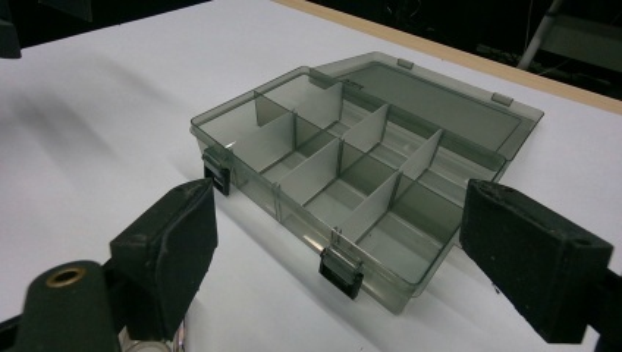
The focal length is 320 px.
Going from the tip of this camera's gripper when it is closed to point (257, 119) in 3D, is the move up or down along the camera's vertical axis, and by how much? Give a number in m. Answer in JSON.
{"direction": "up", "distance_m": 0.061}

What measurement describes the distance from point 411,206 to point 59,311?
0.652 feet

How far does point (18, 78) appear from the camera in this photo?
35.8 centimetres

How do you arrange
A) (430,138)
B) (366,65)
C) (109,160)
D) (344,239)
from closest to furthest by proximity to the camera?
(344,239) → (430,138) → (109,160) → (366,65)

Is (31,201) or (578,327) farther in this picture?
(31,201)

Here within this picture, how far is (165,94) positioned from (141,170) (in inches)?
4.66

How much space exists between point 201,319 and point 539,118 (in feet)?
1.128

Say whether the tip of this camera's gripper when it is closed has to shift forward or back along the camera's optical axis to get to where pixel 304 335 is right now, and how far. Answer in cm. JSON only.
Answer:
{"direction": "forward", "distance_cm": 6.3}

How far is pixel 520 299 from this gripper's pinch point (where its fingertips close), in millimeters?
59

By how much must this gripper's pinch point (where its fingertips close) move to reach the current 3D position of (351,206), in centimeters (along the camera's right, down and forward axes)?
(2.2, 1.4, 12.7)

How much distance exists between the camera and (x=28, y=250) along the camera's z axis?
0.683 ft

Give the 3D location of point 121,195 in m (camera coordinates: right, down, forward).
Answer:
(-0.144, 0.015, 0.243)

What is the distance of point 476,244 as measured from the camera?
0.087 meters

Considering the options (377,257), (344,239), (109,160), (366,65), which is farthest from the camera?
(366,65)

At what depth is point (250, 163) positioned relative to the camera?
24.3 cm

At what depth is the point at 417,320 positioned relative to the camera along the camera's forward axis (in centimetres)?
18.3

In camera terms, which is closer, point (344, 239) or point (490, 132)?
point (344, 239)

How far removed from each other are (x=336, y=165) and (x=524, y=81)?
301mm

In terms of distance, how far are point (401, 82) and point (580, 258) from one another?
332 mm

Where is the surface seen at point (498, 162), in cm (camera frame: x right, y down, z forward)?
(13.3, -1.0, 22.4)

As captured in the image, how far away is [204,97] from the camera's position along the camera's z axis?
0.341 m

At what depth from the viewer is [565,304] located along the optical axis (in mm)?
63

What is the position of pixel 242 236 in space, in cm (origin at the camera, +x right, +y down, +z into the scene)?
(-4.6, 4.1, 22.0)

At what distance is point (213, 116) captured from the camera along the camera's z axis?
0.256 metres

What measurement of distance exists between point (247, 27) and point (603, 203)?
471mm

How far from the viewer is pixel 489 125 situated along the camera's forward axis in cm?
30.8

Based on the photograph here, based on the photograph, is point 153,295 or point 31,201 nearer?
point 153,295
